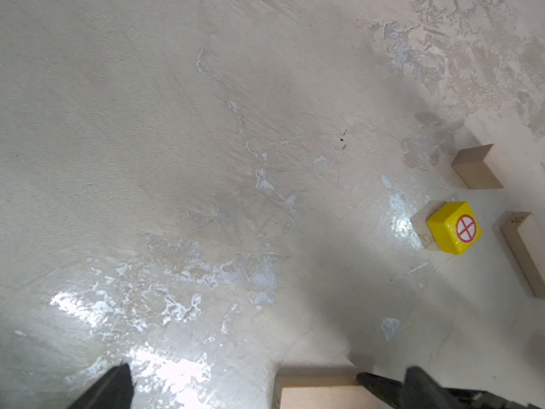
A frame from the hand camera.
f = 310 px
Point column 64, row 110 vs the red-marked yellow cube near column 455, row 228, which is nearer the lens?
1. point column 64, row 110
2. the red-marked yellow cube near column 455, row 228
1
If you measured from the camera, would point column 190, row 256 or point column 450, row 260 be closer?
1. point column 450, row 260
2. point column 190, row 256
2
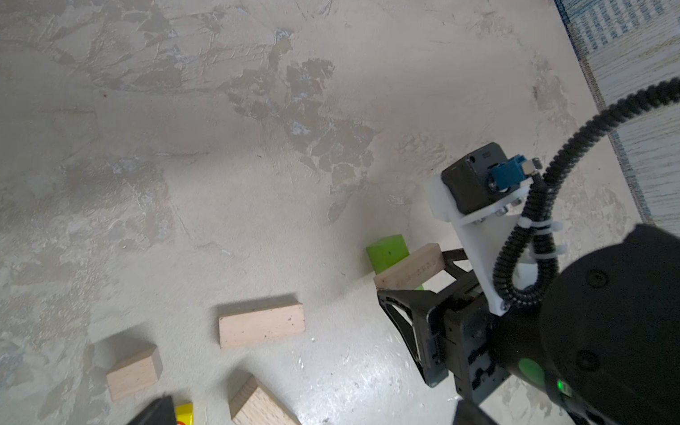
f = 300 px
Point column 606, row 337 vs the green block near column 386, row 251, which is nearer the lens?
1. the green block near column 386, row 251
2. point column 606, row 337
2
